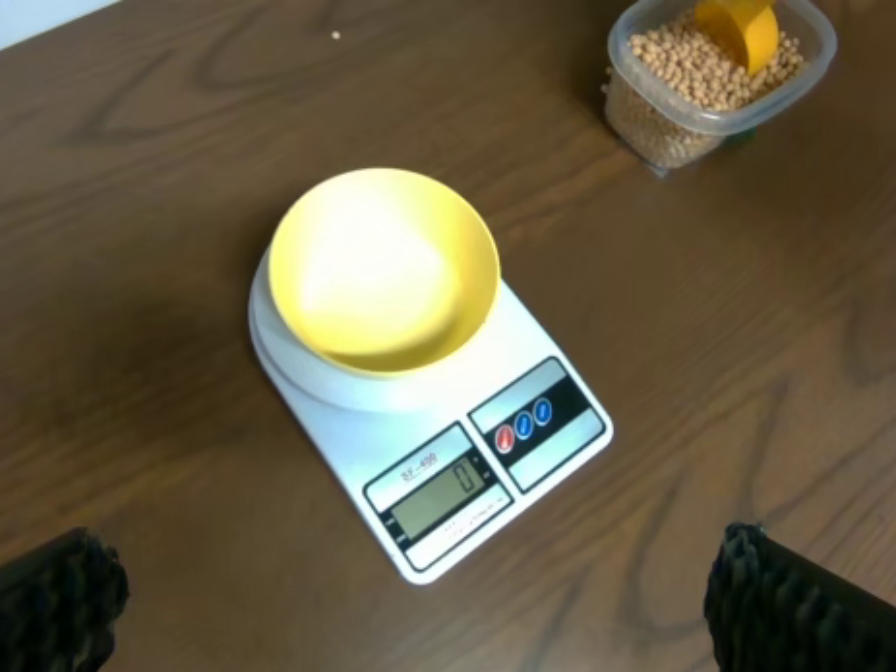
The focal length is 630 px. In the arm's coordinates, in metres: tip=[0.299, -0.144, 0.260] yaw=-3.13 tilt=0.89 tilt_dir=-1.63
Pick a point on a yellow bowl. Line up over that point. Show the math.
Yellow bowl: at (384, 252)
Spot straight below the gripper: (372, 617)
Error right in the picture ≈ -0.003 m
Error up in the picture ≈ 0.197 m
Picture right, in the arm's axes = (cos(yaw), sin(yaw)) = (cos(-3.13), sin(-3.13)) = (-1.000, -0.012)
Picture up, in the arm's axes = (-sin(yaw), cos(yaw)) = (0.012, -1.000)
Move = error right × picture right + error up × picture up = -0.003 × (-1.000, -0.012) + 0.197 × (0.012, -1.000) = (0.005, -0.197) m
Goal = tip + move = (0.299, -0.144) + (0.005, -0.197) = (0.304, -0.341) m
Distance to move = √(0.005² + (-0.197)²) = 0.197 m
Lined up before moving (within 0.02 m)? 0.197 ≥ 0.02, so no
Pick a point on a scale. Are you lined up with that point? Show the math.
Scale: at (451, 442)
Spot straight below the gripper: (372, 617)
Error right in the picture ≈ 0.041 m
Error up in the picture ≈ 0.092 m
Picture right, in the arm's axes = (cos(yaw), sin(yaw)) = (cos(-3.13), sin(-3.13)) = (-1.000, -0.012)
Picture up, in the arm's axes = (-sin(yaw), cos(yaw)) = (0.012, -1.000)
Move = error right × picture right + error up × picture up = 0.041 × (-1.000, -0.012) + 0.092 × (0.012, -1.000) = (-0.040, -0.092) m
Goal = tip + move = (0.299, -0.144) + (-0.040, -0.092) = (0.259, -0.236) m
Distance to move = √((-0.040)² + (-0.092)²) = 0.100 m
Lined up (within 0.02 m)? 0.100 ≥ 0.02, so no
